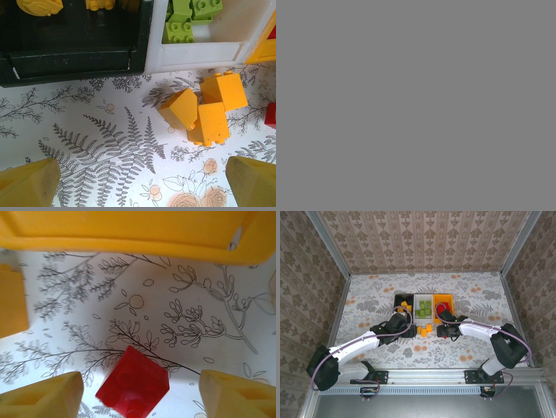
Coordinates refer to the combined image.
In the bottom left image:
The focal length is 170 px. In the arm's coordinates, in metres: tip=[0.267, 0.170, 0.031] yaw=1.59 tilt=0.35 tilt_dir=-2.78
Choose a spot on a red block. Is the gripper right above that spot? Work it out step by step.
Red block: pixel (132, 383)
Where the gripper would land: (141, 378)
Gap right in the picture ≈ -0.004 m
Gap up in the picture ≈ -0.001 m
Picture right, in the arm's axes = (cos(yaw), sin(yaw)) = (cos(1.59), sin(1.59)) = (-0.019, 1.000)
Picture up, in the arm's axes = (-sin(yaw), cos(yaw)) = (-1.000, -0.019)
Move = gap right * picture right + gap up * picture up = -0.004 * (-0.019, 1.000) + (-0.001) * (-1.000, -0.019) = (0.001, -0.004) m
Goal = tip + move = (0.267, 0.170) + (0.001, -0.004) = (0.268, 0.166) m
Length of the move = sqrt(0.001^2 + (-0.004)^2) = 0.004 m
Lined up (within 0.02 m)? 0.004 < 0.02, so yes
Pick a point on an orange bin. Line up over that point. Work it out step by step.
Orange bin: pixel (129, 232)
Where the gripper would land: (141, 378)
Gap right in the picture ≈ -0.001 m
Gap up in the picture ≈ 0.070 m
Picture right, in the arm's axes = (cos(yaw), sin(yaw)) = (cos(1.59), sin(1.59)) = (-0.019, 1.000)
Picture up, in the arm's axes = (-sin(yaw), cos(yaw)) = (-1.000, -0.019)
Move = gap right * picture right + gap up * picture up = -0.001 * (-0.019, 1.000) + 0.070 * (-1.000, -0.019) = (-0.070, -0.002) m
Goal = tip + move = (0.267, 0.170) + (-0.070, -0.002) = (0.197, 0.168) m
Length of the move = sqrt((-0.070)^2 + (-0.002)^2) = 0.070 m
Lined up to begin with (within 0.02 m)? 0.070 >= 0.02, so no
